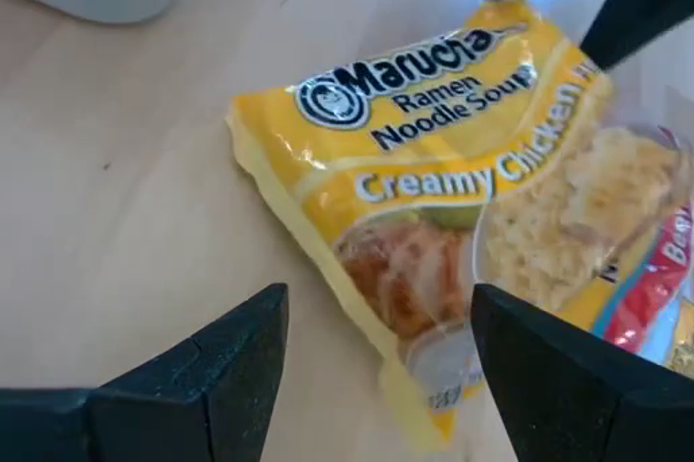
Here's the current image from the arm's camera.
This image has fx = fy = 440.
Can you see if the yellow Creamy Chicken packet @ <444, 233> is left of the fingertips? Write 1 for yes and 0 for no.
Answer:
0
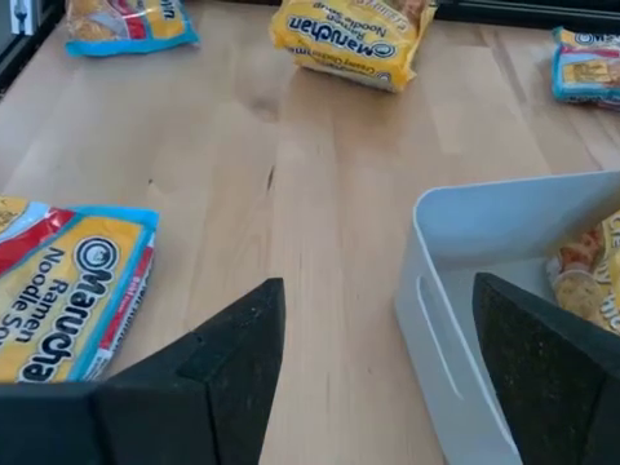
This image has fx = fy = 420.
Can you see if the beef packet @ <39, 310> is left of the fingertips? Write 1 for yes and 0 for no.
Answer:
1
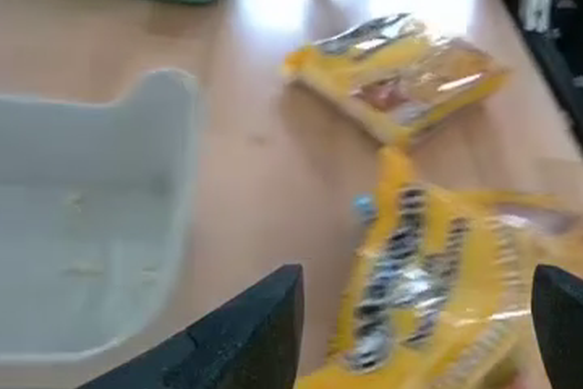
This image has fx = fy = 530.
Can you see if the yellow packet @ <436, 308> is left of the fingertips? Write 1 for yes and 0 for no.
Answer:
0
